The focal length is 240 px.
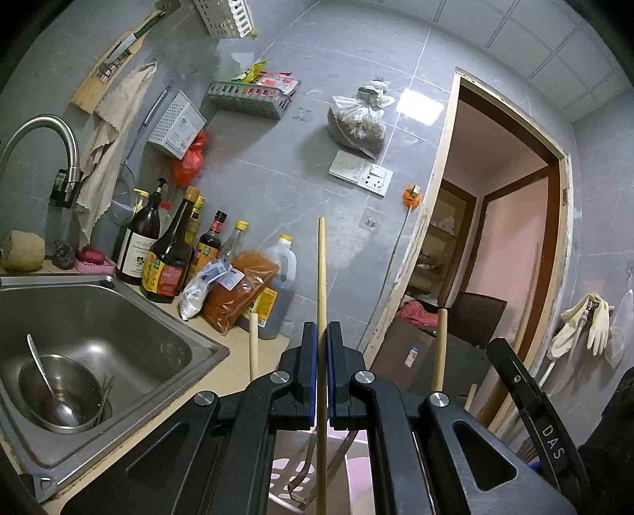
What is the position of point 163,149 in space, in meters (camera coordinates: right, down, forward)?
(-0.419, -0.316, 0.503)

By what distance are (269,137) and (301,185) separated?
0.651 ft

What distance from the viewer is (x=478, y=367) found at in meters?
1.01

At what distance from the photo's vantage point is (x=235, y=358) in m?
0.41

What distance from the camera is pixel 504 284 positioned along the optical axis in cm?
119.4

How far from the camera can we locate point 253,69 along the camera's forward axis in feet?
1.86

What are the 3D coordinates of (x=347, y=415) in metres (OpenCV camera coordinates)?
(0.010, 0.049, 0.069)

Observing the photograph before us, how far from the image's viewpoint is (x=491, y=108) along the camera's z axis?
72.9cm

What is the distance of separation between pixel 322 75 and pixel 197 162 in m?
0.53

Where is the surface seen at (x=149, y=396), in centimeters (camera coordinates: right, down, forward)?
(-19.6, 15.0, 20.3)

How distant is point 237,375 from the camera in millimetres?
353

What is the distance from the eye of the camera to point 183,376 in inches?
10.86

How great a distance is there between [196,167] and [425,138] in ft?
2.35

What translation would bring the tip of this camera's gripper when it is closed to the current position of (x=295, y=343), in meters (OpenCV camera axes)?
(-0.064, 0.177, 0.522)

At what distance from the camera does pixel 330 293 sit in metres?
0.66

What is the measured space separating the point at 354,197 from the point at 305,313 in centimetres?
34.8

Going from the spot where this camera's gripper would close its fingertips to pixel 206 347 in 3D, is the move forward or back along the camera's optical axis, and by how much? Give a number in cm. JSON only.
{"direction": "forward", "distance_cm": 25.5}

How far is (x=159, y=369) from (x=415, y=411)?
0.48 m

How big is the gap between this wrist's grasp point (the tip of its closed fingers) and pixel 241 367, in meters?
0.32

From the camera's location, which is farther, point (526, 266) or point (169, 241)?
point (526, 266)

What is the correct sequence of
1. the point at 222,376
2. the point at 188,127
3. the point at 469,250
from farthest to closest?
the point at 469,250, the point at 188,127, the point at 222,376

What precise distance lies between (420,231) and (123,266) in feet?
2.62

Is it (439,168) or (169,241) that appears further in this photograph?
(439,168)

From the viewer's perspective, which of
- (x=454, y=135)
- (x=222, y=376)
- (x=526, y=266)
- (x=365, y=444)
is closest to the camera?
(x=365, y=444)

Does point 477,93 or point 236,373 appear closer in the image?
point 236,373

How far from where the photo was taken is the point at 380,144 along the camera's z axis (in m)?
0.61

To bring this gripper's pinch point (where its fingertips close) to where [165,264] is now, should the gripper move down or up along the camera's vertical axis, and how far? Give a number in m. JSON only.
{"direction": "up", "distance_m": 0.040}
